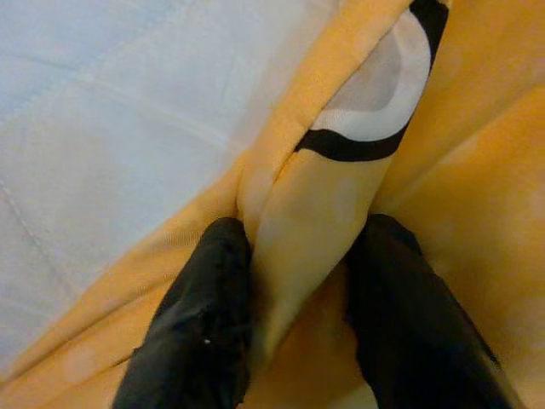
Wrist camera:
How much is the distance from the spot at pixel x=282, y=34 to the spot at pixel x=124, y=288 (m)?
Approximately 0.080 metres
How much is the distance from the spot at pixel x=401, y=38 to the spot at pixel x=454, y=108 (m)?
Approximately 0.023 metres
How much is the distance from the spot at pixel x=26, y=206 to the spot at pixel x=16, y=123 (m)?
Approximately 0.024 metres
Which is closer to where the photo was taken from, the spot at pixel x=401, y=38 or the spot at pixel x=26, y=206?
The spot at pixel x=401, y=38
Checking: how far is the spot at pixel x=454, y=108 from my camera right now (m)?
Approximately 0.083 metres
which is nearer, the spot at pixel x=279, y=345 or the spot at pixel x=16, y=123
The spot at pixel x=279, y=345
what depth is the spot at pixel x=282, y=34 at
(Unit: m)
Approximately 0.092 metres
